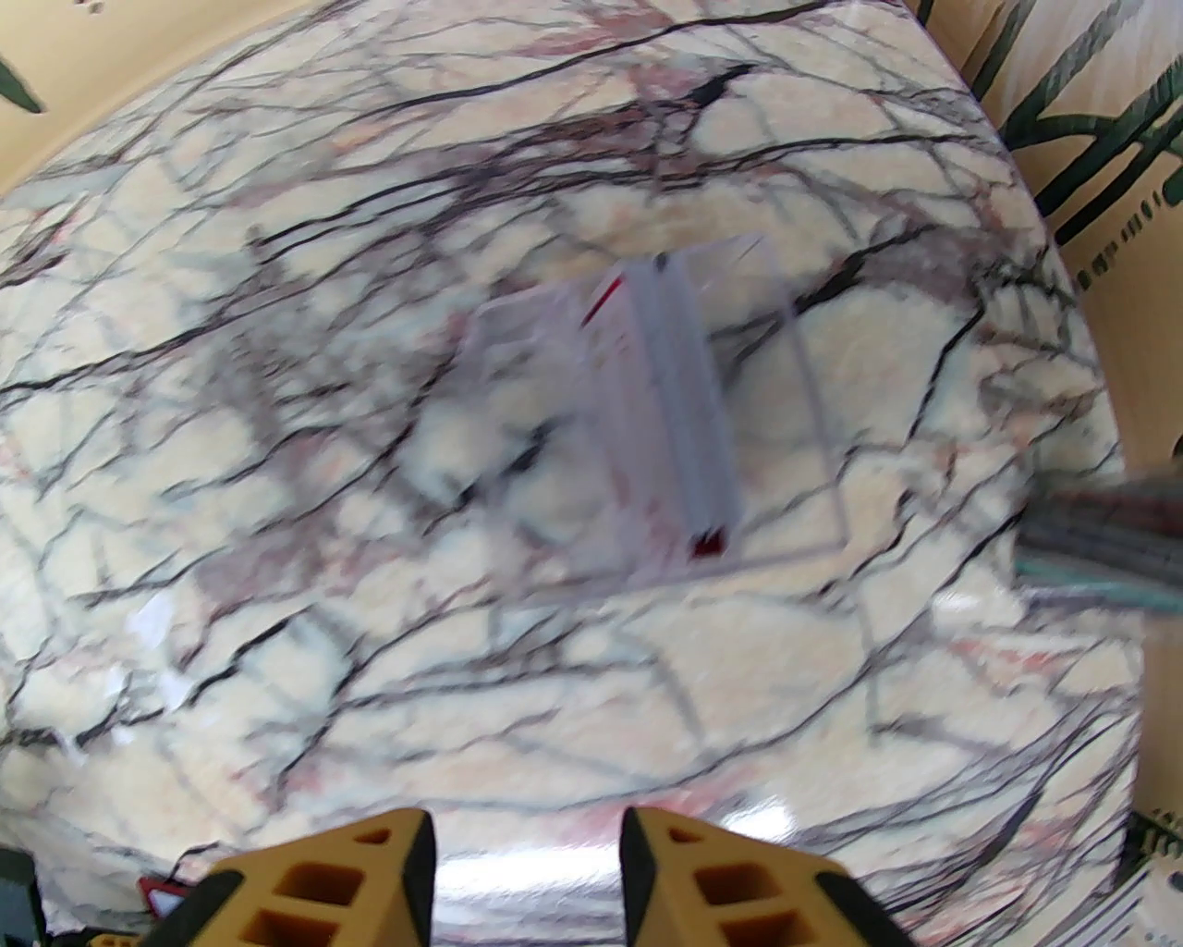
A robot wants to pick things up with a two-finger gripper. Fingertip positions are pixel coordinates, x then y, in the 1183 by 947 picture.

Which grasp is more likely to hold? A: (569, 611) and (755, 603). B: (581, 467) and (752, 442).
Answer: B

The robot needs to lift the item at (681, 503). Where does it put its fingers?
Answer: [[581, 430], [733, 404]]

